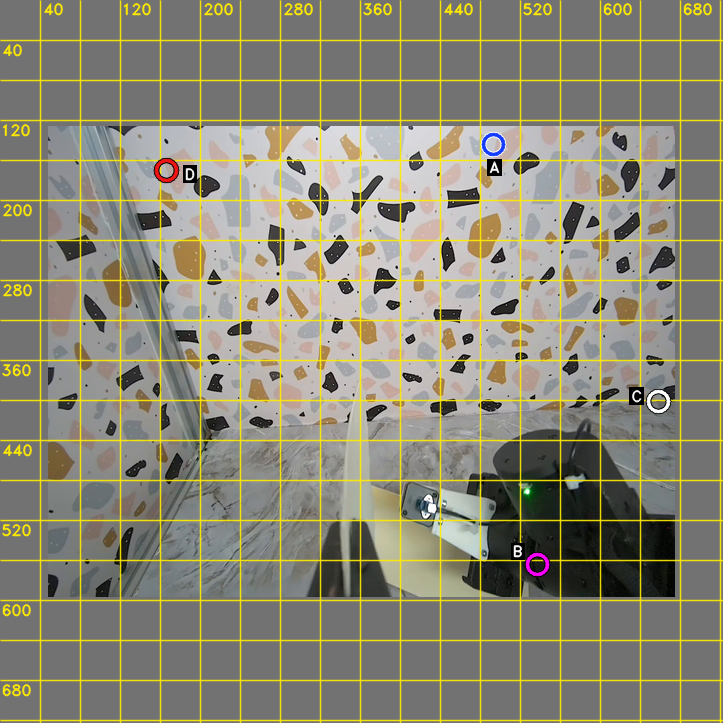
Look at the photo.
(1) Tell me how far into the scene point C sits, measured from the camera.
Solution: I'd say 685 mm.
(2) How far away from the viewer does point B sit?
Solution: I'd say 244 mm.
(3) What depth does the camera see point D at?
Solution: That's 458 mm.
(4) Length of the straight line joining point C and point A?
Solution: Roughly 631 mm in a straight line.
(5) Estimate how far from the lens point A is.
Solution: I'd say 479 mm.
